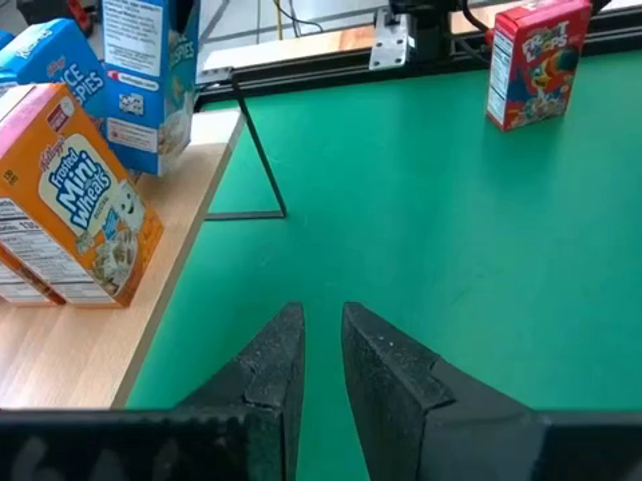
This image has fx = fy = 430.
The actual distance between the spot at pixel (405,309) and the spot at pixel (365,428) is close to 32 cm.
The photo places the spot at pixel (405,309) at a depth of 40 cm.
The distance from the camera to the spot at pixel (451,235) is 44 cm.
